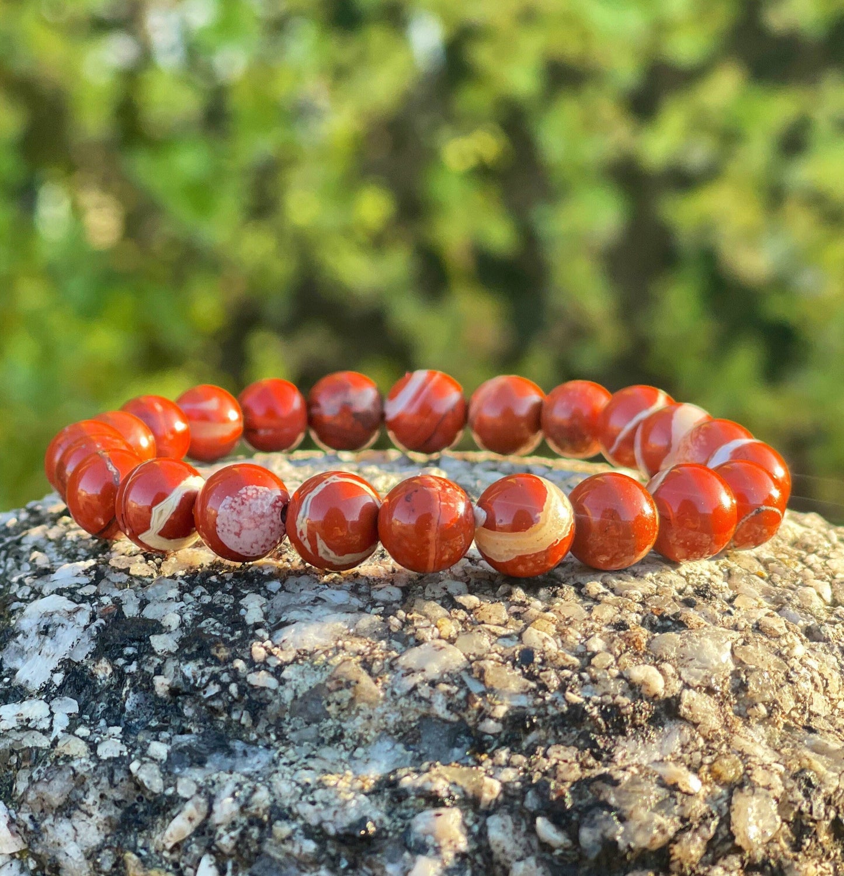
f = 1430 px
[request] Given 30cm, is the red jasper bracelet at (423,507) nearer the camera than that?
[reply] yes
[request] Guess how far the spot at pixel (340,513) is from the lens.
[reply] 12.1cm
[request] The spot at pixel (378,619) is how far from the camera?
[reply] 12.0cm
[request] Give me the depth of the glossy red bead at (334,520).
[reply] 12.1cm
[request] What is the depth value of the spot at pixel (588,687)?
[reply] 11.4cm
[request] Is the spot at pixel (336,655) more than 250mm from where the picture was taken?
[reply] no
